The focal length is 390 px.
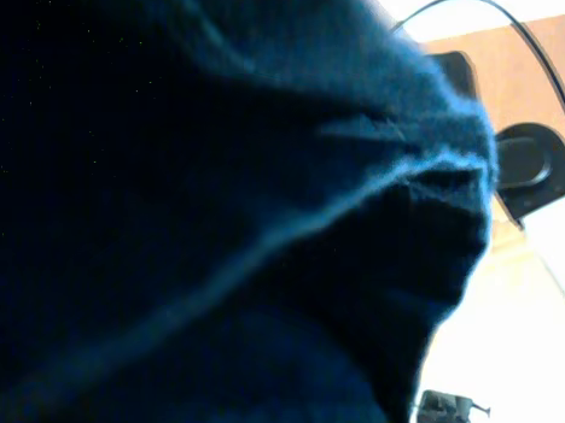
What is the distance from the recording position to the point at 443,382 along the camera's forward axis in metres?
0.866

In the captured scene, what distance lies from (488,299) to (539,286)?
0.345 ft

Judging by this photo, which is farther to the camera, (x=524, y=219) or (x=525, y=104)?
(x=525, y=104)

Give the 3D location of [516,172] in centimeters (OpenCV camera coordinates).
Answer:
(16.7, -2.8, 26.3)

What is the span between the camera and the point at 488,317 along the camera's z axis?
2.659 ft

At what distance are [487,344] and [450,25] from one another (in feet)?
2.282

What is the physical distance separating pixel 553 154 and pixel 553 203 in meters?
0.036

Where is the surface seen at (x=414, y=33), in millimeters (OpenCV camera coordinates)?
(291, -393, 835)

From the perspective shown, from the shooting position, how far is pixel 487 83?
79.5 cm

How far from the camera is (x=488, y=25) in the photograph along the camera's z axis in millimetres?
794

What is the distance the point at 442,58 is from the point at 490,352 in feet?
2.414

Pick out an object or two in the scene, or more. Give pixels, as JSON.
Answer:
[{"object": "navy fabric", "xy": [176, 213]}]

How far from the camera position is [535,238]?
0.895 ft

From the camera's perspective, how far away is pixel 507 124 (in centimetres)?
77.7

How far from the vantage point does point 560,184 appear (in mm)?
260

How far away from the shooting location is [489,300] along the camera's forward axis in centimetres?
80.9
